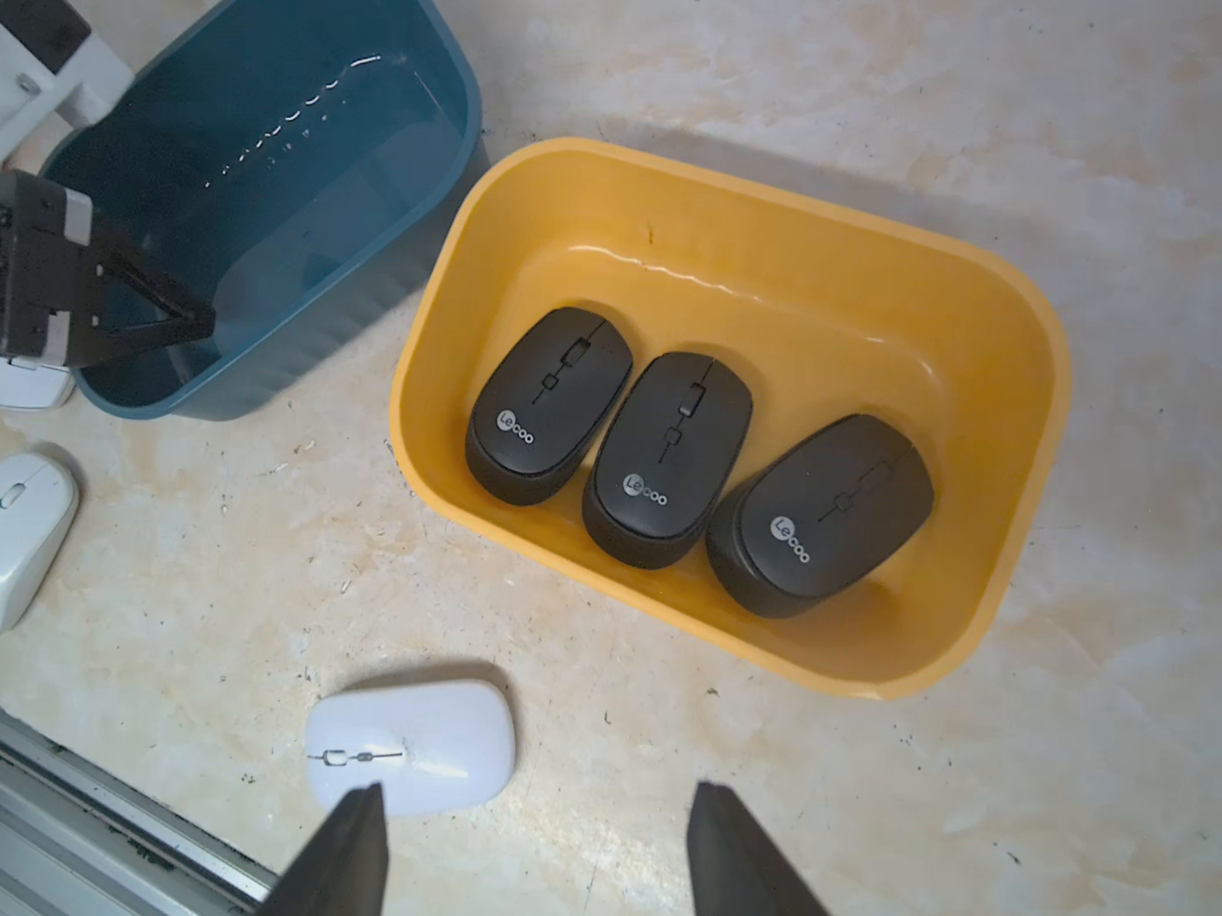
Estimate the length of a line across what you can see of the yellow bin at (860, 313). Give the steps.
Physical size ≈ 24.2 cm
Edges: (425, 295), (1031, 517)
Size in pixels = sqrt((1031 - 425)^2 + (517 - 295)^2) = 645 px
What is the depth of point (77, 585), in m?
0.358
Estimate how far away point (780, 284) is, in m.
0.278
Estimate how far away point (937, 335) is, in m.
0.256
